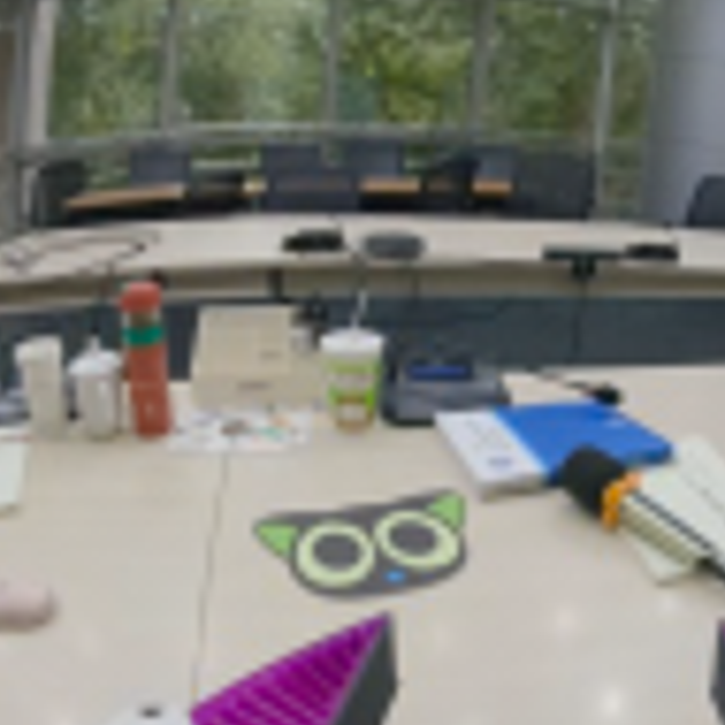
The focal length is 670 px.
<question>Estimate how far from the lens the surface at [408, 263] is. Tell me briefly.</question>
<answer>That's 2.07m.</answer>
<question>Find the depth of the surface at [606, 11]. Tell me briefly.</question>
<answer>It's about 5.32m away.</answer>
<question>Taking the surface at [57, 499] as the reference, how far behind it is the surface at [461, 57] in depth? Tell me briefly.</question>
<answer>The surface at [461, 57] is farther by 4.58m.</answer>
<question>Camera-to-surface at [675, 667] range? Tell me briefly.</question>
<answer>I'd estimate 0.51m.</answer>
<question>Give the depth of the surface at [614, 133] relative to the camera. Tell me briefly.</question>
<answer>Depth: 5.77m.</answer>
<question>the depth at the surface at [431, 232]? Tell me briefly.</question>
<answer>It's about 2.61m away.</answer>
<question>Estimate the distance that separates the surface at [675, 667] and the surface at [57, 499]. Tell me briefly.</question>
<answer>My estimate is 0.75m.</answer>
